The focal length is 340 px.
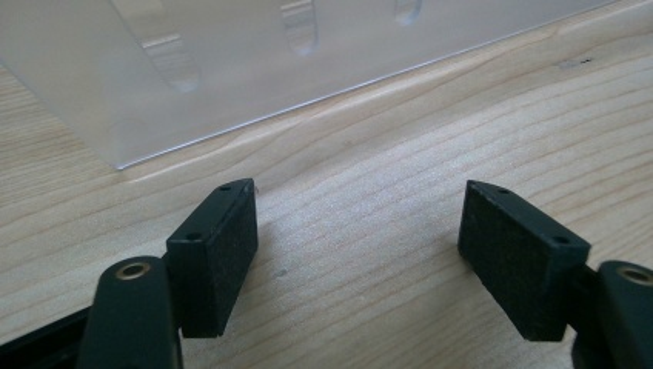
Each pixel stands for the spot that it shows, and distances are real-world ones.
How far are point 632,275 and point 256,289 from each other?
11.7 centimetres

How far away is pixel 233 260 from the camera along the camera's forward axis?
8.8cm

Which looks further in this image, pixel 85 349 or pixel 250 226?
pixel 250 226

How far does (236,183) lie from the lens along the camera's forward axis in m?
0.11

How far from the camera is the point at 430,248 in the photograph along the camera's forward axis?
148 mm

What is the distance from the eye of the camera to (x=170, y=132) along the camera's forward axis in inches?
6.24

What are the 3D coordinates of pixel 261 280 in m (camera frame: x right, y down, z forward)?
(-0.027, 0.040, 0.139)

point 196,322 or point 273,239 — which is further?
point 273,239

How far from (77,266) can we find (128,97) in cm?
7.5

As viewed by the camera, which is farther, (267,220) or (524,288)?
(267,220)

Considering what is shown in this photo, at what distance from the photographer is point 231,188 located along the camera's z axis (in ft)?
0.34

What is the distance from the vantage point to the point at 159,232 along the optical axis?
0.15 m

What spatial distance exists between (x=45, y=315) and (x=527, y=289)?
170 mm

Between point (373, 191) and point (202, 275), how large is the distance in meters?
0.10

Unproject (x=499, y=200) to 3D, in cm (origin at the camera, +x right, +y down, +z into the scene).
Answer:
(5.1, 0.5, 9.7)

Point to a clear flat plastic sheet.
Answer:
(231,69)

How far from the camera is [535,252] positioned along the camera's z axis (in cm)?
8.1

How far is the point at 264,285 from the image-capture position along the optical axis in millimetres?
138
